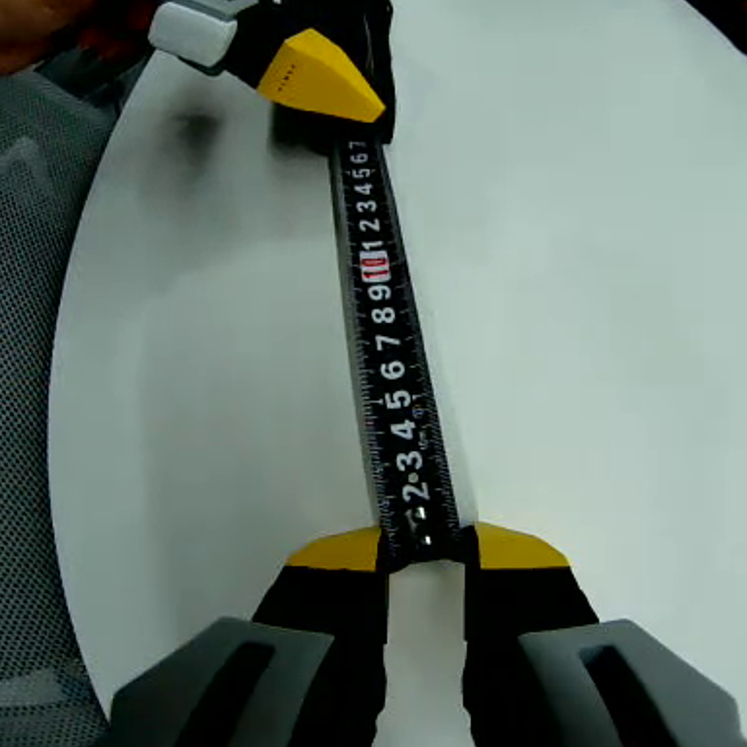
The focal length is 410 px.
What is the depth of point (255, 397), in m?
0.144
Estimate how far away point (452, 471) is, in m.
0.131
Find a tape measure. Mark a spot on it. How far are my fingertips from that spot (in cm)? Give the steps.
Where the fingertips would meet: pixel (441, 510), depth ≈ 12.5 cm
Tape measure: pixel (399, 425), depth ≈ 11.7 cm
Ahead = object depth − fingertip depth = 11.7 − 12.5 = -0.8 cm
Right of the fingertips ≈ -1.2 cm
Down from the fingertips ≈ -3.2 cm
Distance = √(ahead² + right² + down²) = √((-0.8)² + (-1.2)² + (-3.2)²) = 3.5 cm
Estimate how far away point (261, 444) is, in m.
0.137
